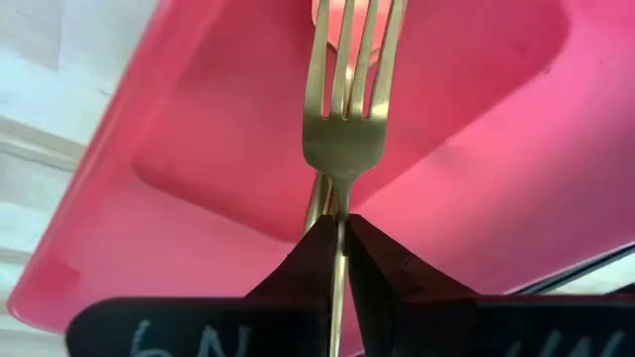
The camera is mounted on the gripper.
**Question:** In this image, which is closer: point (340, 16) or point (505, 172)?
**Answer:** Point (340, 16)

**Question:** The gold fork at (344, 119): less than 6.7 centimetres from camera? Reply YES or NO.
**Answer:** NO

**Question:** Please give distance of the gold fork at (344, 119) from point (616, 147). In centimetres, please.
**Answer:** Approximately 15.1 centimetres

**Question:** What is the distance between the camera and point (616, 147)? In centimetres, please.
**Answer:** Approximately 15.5 centimetres

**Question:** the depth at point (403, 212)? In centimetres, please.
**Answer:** Approximately 18.2 centimetres

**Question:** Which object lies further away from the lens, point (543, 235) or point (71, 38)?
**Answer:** Point (543, 235)

